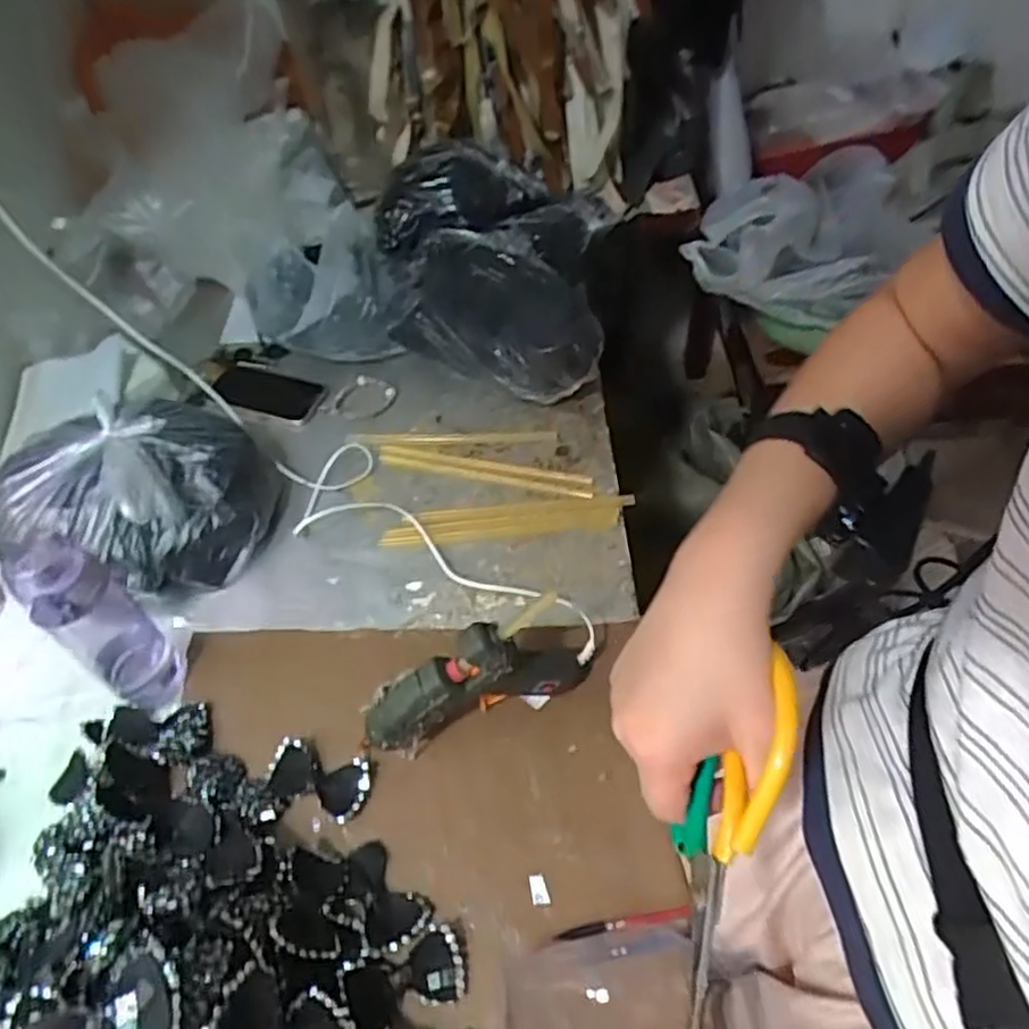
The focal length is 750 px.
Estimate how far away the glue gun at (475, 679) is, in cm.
66.9
